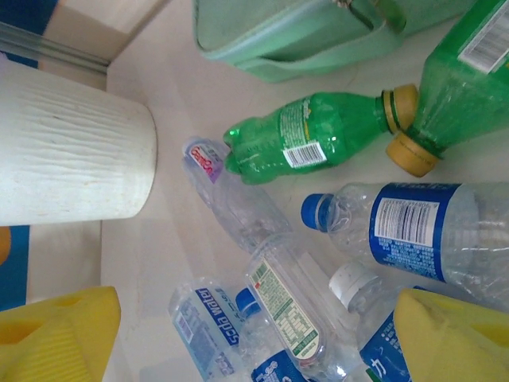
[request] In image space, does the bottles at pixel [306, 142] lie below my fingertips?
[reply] No
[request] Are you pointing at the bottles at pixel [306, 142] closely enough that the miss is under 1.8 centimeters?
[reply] No
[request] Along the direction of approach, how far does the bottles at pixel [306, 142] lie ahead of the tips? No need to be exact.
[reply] 0.15 meters
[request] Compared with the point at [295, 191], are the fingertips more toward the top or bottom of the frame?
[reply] Bottom
